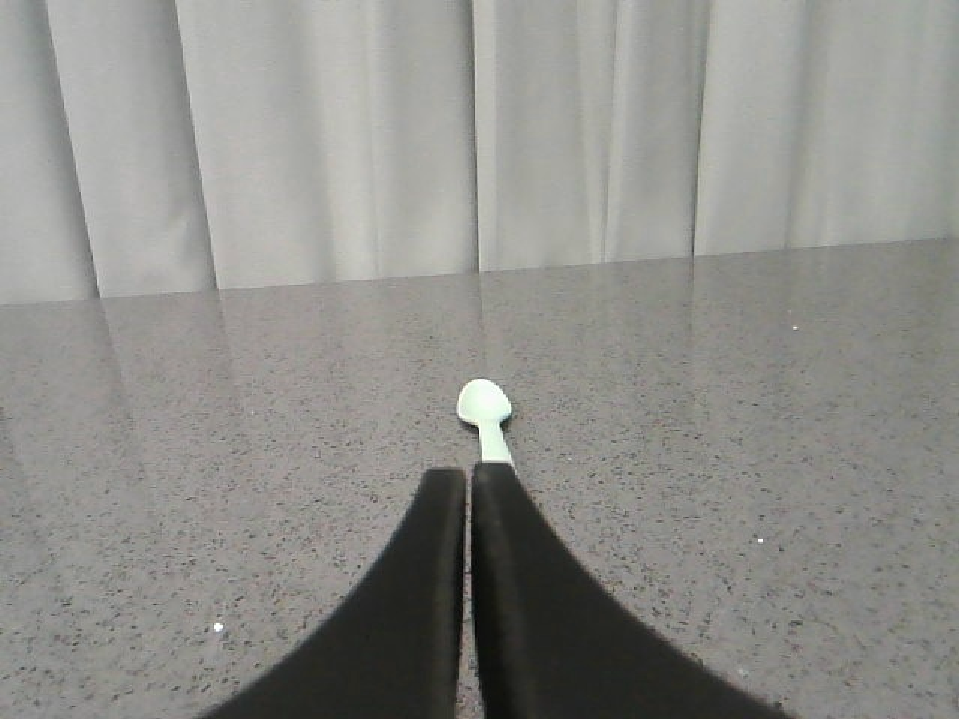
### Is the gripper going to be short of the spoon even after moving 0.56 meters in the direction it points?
No.

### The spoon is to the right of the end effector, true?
Yes.

